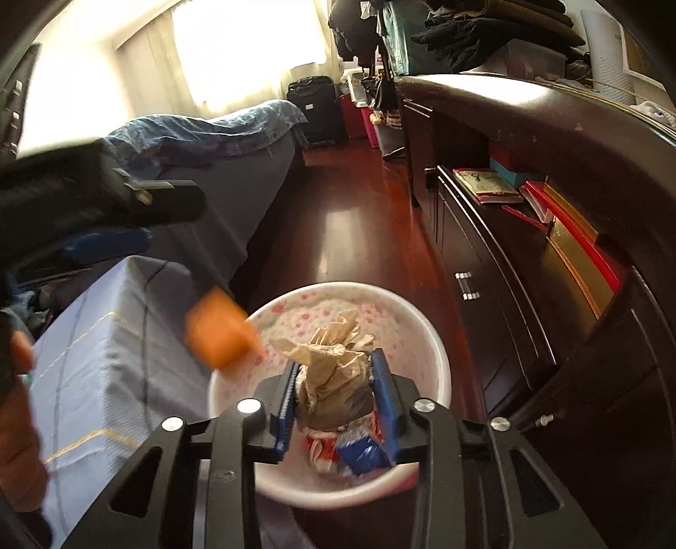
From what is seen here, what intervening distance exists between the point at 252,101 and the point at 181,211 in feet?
9.727

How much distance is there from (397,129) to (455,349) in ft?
4.386

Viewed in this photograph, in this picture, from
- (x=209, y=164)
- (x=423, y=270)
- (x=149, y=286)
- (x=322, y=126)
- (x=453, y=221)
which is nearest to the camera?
(x=149, y=286)

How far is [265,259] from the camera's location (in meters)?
1.106

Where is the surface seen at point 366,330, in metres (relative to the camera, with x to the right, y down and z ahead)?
(0.039, 0.049, 0.312)

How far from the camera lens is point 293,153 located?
150.7 centimetres

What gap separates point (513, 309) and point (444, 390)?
236 millimetres

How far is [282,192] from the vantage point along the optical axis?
5.258 feet

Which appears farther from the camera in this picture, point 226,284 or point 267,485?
point 226,284

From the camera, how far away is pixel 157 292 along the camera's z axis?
385mm

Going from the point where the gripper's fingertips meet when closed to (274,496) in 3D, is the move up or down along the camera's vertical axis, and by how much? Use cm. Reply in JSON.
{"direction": "down", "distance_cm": 11.4}

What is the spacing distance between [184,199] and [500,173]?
681 millimetres

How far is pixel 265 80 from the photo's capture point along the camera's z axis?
1965 mm

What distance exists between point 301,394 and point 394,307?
0.174m

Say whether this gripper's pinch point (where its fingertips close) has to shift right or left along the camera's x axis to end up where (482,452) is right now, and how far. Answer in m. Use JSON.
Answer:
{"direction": "right", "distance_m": 0.042}

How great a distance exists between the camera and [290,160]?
4.693 ft

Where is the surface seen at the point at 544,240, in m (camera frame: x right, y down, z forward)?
(0.380, -0.089, 0.346)

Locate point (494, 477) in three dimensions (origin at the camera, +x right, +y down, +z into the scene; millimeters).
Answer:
(41, 47, 43)

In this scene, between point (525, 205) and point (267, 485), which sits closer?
point (267, 485)

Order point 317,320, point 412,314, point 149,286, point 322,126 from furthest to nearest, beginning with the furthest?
point 322,126 → point 149,286 → point 317,320 → point 412,314

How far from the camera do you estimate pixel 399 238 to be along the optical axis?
1.020 meters

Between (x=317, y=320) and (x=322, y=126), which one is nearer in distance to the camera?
(x=317, y=320)

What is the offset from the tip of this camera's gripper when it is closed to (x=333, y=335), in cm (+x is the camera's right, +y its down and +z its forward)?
(-0.2, -1.5, -0.8)

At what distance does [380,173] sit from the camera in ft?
5.024

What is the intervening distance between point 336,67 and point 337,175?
1.438 meters

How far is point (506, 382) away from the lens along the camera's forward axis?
1.104ft

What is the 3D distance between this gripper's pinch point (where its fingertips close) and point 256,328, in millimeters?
168
